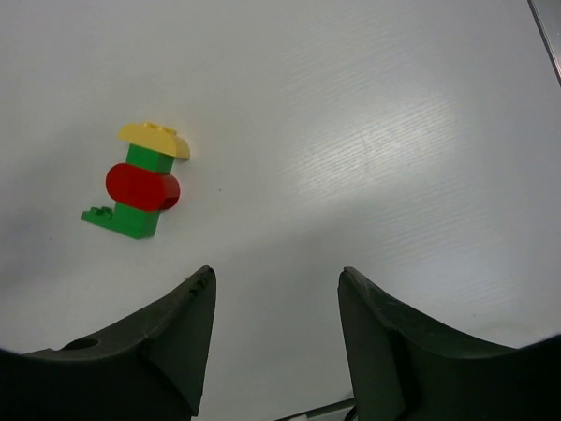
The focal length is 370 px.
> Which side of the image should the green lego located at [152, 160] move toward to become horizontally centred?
right
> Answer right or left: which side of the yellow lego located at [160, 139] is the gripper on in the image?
right
